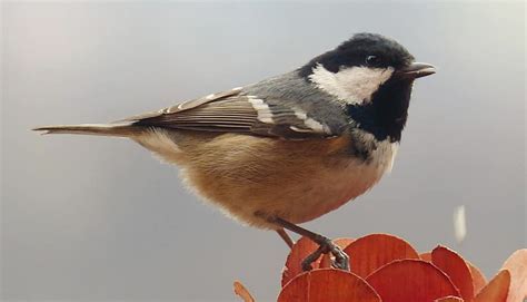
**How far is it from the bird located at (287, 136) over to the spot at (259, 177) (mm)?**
~13 millimeters

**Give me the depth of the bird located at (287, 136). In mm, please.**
~266 millimeters

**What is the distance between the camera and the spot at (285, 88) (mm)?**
~280 millimeters

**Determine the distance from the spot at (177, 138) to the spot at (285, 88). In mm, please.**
~33 millimeters

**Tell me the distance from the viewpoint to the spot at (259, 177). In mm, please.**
~264 millimeters

